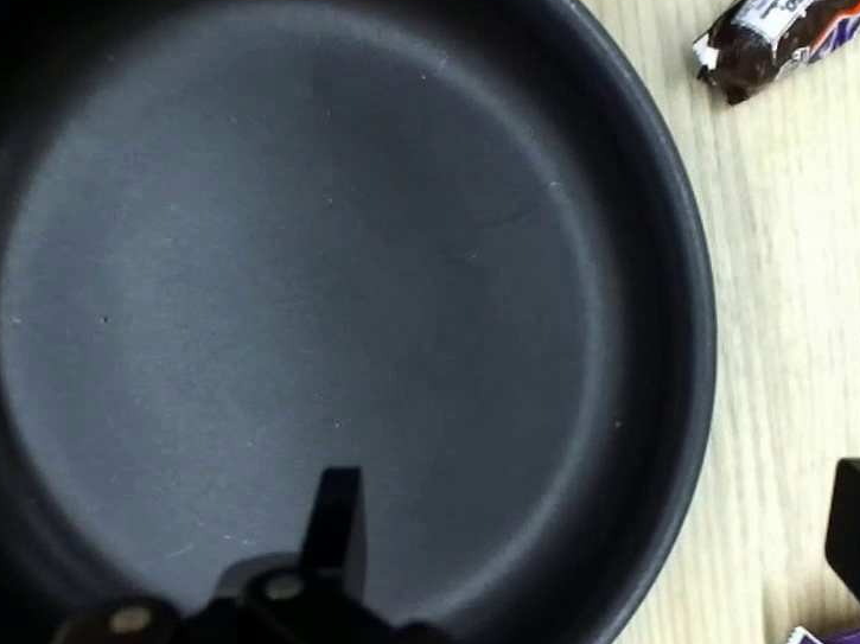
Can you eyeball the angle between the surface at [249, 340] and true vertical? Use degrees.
89 deg.
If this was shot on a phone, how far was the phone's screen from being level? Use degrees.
7 deg.
